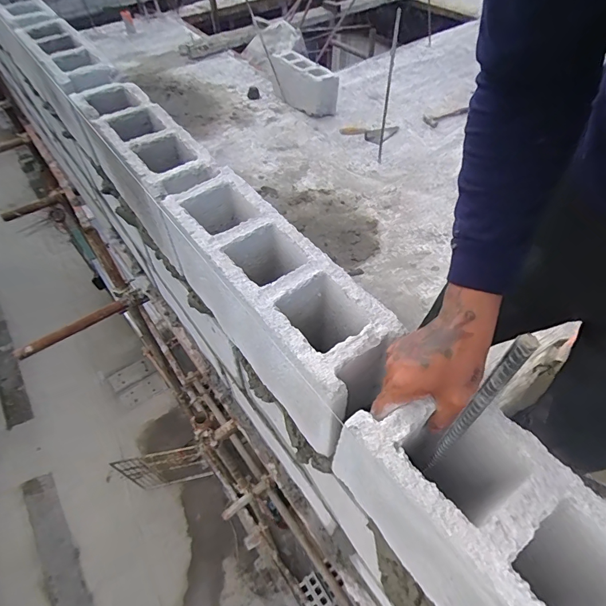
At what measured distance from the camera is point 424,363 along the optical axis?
336mm

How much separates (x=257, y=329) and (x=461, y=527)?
27.6 cm

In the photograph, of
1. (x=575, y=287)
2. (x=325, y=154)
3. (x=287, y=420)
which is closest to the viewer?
(x=575, y=287)

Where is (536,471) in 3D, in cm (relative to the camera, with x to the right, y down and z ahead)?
(19.1, 13.7, 32.1)

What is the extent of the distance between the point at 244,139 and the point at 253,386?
1.373 metres

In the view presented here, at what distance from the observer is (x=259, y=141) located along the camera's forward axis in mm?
1673

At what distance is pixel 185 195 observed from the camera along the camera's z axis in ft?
1.784

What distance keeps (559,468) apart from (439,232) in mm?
1120

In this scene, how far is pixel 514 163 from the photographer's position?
1.017ft

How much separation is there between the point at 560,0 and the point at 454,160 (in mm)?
1451

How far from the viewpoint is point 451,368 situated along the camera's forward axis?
0.329 meters

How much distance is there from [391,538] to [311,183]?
1.324 metres

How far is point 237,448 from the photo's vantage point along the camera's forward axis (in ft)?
6.586

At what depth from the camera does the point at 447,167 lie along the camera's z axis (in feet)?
5.146

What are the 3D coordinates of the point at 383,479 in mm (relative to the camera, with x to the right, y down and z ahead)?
(69, 151, 337)

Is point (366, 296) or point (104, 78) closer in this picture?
point (366, 296)

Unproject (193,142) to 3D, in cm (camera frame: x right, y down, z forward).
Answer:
(-17.4, -25.6, 63.0)

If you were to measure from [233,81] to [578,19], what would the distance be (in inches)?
80.40

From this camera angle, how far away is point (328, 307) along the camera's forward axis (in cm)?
49.5

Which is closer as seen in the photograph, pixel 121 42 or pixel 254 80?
pixel 254 80

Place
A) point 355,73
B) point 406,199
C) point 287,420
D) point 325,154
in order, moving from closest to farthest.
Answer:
1. point 287,420
2. point 406,199
3. point 325,154
4. point 355,73

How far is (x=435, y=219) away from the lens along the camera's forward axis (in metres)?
1.386
